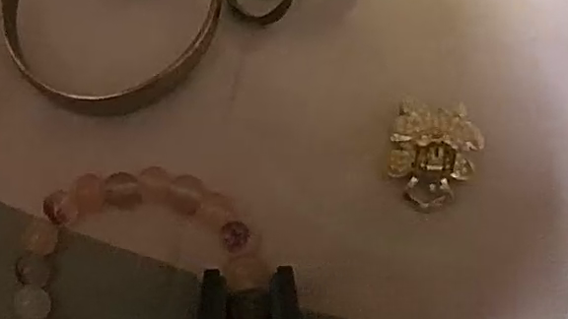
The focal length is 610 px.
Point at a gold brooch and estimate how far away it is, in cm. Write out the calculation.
Position in the image: (433, 139)
Edges: (431, 209), (438, 107)
Span in pixels = sqrt((438 - 431)**2 + (209 - 107)**2) = 102 px
True span ~ 2.3 cm
Depth = focal length * true span / span in pixels = 610 * 2.3 / 102 = 13.8 cm
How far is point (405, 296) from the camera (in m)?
0.12
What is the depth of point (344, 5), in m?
0.16
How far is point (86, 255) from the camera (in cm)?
13.1
